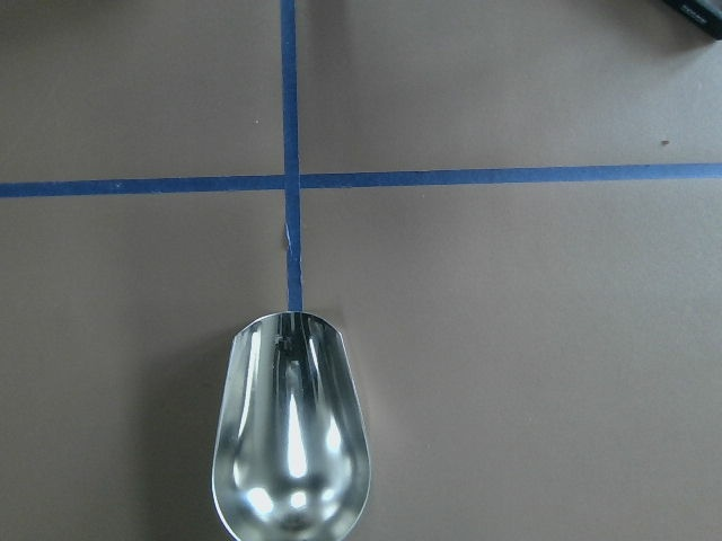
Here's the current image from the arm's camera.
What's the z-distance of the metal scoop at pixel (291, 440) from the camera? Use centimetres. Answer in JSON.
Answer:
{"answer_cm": 33.6}
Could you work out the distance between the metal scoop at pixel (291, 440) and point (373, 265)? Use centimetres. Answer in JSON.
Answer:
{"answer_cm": 12.7}
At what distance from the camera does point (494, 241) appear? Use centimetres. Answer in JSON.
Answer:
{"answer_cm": 36.2}
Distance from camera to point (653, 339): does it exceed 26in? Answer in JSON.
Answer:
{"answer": false}
